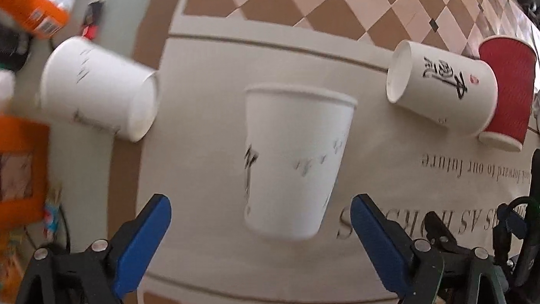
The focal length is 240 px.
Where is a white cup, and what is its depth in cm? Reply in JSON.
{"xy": [292, 159], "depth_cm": 12.7}
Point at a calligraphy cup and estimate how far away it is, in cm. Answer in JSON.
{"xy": [442, 86], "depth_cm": 13.6}
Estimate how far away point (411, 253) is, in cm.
6.3
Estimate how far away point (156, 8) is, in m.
0.200
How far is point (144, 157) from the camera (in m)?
0.189
